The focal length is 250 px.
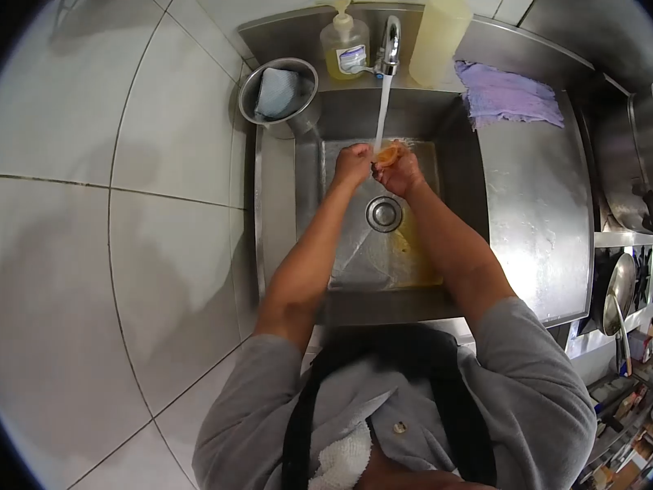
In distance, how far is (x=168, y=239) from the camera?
1.143ft

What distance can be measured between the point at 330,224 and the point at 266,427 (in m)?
0.314

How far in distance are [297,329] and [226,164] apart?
366 millimetres

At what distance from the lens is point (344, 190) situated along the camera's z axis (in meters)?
0.429

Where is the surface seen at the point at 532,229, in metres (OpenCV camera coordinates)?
(0.473, -0.037, 0.434)

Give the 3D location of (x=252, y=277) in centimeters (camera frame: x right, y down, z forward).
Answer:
(-17.2, 7.5, 56.1)

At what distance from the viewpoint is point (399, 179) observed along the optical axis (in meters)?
0.472

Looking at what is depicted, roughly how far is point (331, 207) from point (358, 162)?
105 mm

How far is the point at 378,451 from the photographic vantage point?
0.146 meters

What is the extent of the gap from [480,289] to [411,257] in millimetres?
512

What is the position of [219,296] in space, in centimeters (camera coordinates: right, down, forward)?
(-21.0, 9.8, 45.0)

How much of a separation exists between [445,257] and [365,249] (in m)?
0.451

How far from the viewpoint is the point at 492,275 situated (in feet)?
0.919

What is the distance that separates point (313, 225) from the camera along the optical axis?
410mm

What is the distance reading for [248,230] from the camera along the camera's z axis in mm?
573

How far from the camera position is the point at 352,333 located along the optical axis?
1.583 feet

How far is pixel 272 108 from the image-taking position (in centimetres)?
45.1
